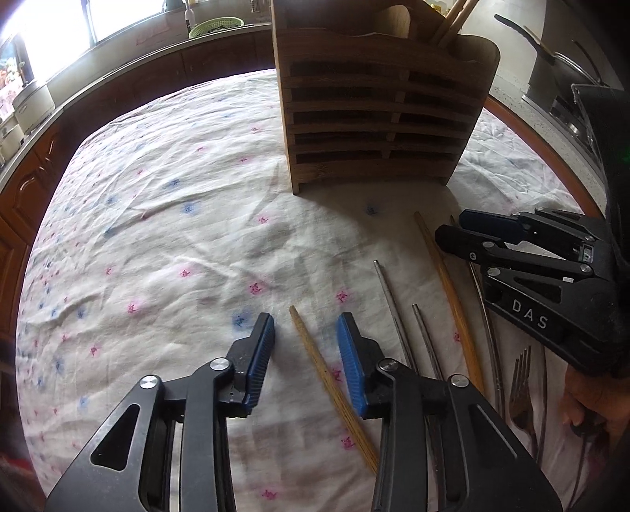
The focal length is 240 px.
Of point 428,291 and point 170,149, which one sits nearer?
point 428,291

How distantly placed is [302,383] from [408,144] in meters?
0.164

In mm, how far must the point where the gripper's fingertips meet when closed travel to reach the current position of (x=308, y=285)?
21

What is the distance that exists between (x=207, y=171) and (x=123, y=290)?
0.388 feet

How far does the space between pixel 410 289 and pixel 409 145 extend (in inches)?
3.90

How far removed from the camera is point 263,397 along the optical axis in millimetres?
105

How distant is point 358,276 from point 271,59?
49.65 inches

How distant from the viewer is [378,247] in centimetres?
14.8

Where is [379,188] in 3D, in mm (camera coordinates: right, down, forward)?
(59, -53, 175)

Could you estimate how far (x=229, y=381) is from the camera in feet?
0.244

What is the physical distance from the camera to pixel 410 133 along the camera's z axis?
141 mm

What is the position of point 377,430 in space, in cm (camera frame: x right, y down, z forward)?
(3.7, 8.6, 9.5)

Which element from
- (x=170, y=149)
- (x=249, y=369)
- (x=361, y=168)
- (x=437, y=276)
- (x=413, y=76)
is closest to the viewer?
(x=249, y=369)

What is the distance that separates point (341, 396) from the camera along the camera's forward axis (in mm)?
105

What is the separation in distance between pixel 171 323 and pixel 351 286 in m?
0.106

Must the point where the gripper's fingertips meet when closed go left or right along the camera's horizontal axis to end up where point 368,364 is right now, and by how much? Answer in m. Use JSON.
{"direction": "right", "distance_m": 0.023}

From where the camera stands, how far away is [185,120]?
0.249 m

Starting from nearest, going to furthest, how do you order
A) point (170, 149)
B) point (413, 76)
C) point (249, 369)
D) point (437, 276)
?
point (249, 369)
point (413, 76)
point (437, 276)
point (170, 149)

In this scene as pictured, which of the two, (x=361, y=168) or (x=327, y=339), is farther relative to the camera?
(x=361, y=168)

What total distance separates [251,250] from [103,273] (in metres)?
0.122

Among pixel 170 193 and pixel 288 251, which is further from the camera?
pixel 170 193

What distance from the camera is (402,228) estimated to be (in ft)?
0.511

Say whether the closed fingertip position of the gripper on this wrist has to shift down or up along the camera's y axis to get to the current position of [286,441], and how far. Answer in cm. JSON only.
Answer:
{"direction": "down", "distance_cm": 5.4}

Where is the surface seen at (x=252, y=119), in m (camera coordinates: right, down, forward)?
(-0.056, -0.154, 0.235)

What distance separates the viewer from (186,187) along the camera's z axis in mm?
180

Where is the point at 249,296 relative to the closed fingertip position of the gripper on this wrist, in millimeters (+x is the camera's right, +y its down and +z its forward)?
(-30, -14, 2)

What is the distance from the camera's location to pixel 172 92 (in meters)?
0.868
